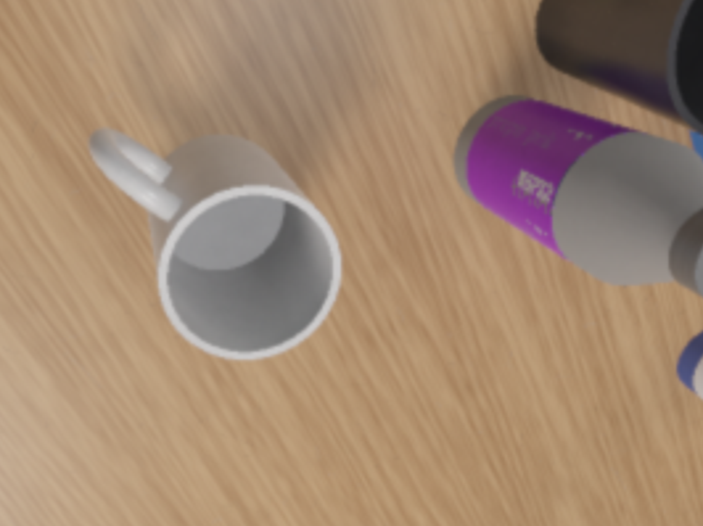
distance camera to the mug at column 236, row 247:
366 millimetres
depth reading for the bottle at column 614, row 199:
279 millimetres
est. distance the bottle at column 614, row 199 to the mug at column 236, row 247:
170 millimetres
